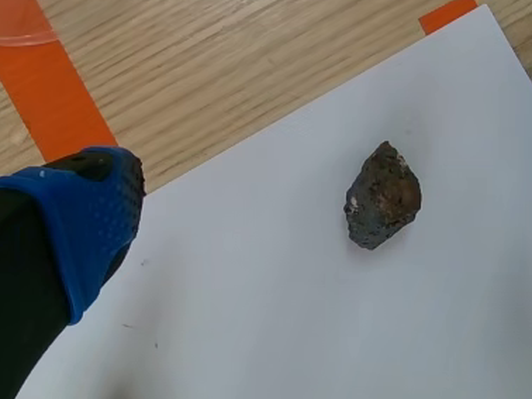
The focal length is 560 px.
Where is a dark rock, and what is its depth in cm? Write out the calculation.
Position in the image: (383, 193)
Edge pixels: (347, 231), (410, 168)
Apparent size = sqrt((410 - 347)^2 + (231 - 168)^2) = 89 px
Actual size: about 2.5 cm
Depth = focal length * actual size / apparent size = 560 * 2.5 / 89 = 15.7 cm
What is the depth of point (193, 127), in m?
0.163
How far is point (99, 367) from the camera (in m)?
0.155
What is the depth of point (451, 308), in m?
0.165
